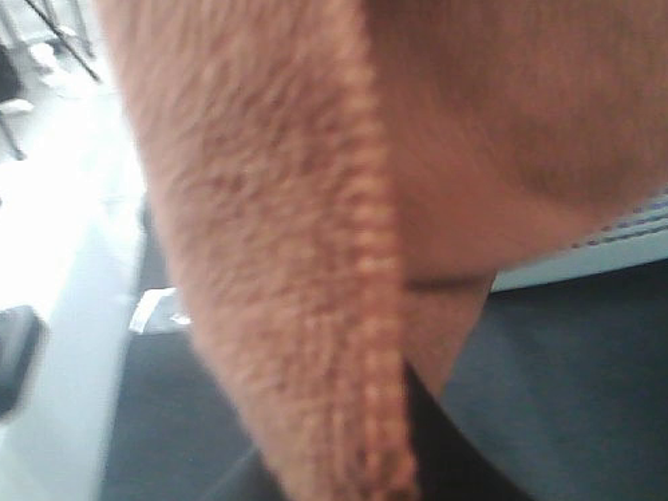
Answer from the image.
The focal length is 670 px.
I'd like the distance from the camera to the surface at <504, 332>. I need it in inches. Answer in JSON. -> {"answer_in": 14.8}
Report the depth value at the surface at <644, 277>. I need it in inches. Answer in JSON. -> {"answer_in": 15.0}
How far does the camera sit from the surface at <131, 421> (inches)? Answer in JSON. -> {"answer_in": 15.5}
